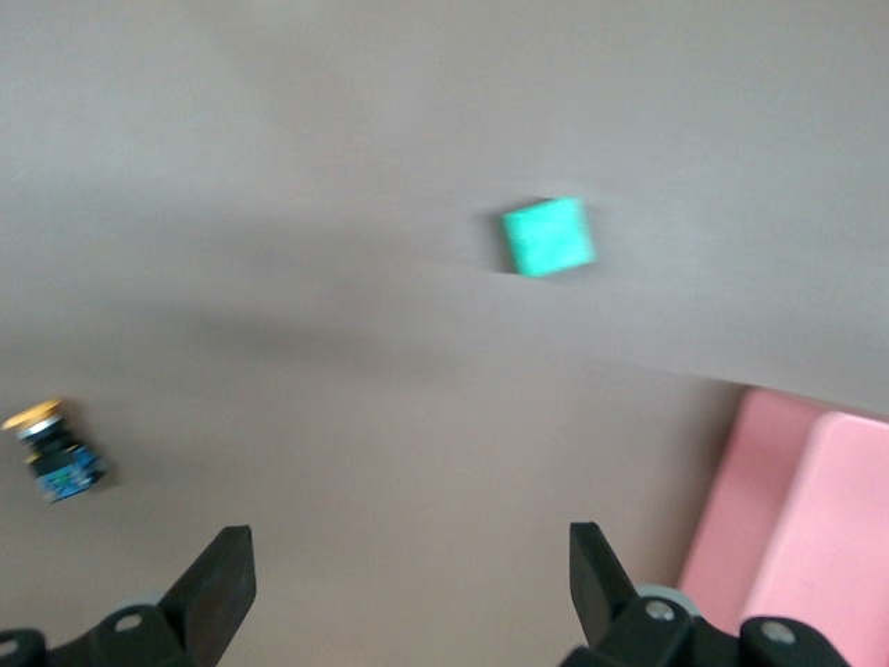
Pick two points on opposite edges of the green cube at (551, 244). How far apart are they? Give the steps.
Actual span ≈ 5.1 cm
Opposite edges: (539, 203), (559, 271)
Span in pixels = √((559 - 539)² + (271 - 203)²) = 71 px
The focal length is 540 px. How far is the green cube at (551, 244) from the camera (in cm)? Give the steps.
Distance from the camera = focal length · actual span / span in pixels = 540 · 5.1 / 71 = 38.8 cm
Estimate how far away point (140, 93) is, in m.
0.412
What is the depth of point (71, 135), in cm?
41.6
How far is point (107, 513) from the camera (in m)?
0.480
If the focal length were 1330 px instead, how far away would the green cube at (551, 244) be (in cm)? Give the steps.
Distance from the camera = focal length · actual span / span in pixels = 1330 · 5.1 / 71 = 95.5 cm
